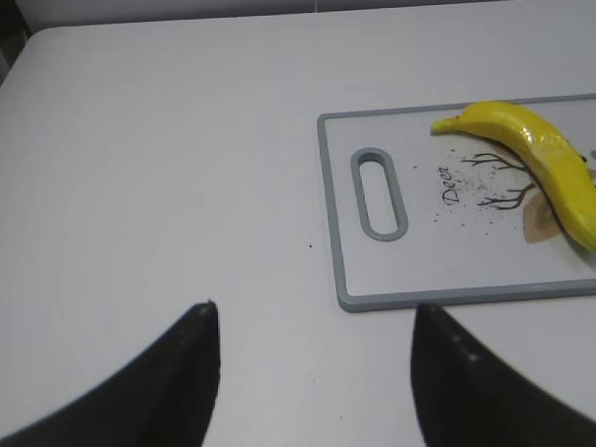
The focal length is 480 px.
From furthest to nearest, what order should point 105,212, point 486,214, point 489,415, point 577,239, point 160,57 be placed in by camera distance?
point 160,57 → point 105,212 → point 486,214 → point 577,239 → point 489,415

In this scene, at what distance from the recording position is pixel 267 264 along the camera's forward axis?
15.59 inches

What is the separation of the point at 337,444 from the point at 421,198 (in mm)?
214

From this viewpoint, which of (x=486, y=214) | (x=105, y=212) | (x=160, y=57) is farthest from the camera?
(x=160, y=57)

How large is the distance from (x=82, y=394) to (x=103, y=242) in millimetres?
129

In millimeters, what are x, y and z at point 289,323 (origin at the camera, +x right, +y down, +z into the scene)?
(-6, 74, 364)

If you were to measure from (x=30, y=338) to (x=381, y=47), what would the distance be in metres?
0.471

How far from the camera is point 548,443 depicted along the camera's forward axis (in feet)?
0.212

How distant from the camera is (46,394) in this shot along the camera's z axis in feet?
1.117

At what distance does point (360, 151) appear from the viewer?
464 millimetres

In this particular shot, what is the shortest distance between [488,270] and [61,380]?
322 millimetres

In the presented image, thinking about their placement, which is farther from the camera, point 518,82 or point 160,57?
point 160,57

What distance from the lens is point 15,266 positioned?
407mm

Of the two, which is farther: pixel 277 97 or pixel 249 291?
pixel 277 97

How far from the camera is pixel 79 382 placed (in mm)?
344

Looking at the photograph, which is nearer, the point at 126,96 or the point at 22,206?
the point at 22,206

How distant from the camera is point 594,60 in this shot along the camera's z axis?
0.543 m

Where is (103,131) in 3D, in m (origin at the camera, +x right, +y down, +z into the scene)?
(-0.202, -0.095, 0.507)

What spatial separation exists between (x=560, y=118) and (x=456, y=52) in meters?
0.150

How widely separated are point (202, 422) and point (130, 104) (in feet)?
1.600

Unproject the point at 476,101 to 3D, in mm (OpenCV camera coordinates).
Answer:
(189, -130, 510)

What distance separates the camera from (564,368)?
335mm

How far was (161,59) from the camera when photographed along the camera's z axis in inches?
22.98
